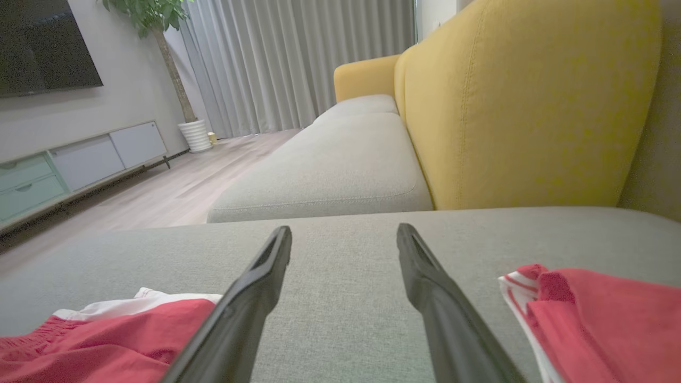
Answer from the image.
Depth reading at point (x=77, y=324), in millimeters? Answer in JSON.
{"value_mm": 209}
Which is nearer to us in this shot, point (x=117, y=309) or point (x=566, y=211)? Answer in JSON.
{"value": "point (x=117, y=309)"}
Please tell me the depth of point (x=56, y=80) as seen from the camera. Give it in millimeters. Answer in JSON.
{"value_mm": 1942}
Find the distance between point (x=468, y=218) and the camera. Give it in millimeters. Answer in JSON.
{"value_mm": 364}
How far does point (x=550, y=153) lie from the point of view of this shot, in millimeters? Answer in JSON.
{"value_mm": 411}
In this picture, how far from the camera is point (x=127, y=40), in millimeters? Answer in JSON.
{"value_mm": 2618}
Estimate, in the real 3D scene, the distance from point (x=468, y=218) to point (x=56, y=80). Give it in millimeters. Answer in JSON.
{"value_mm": 3090}
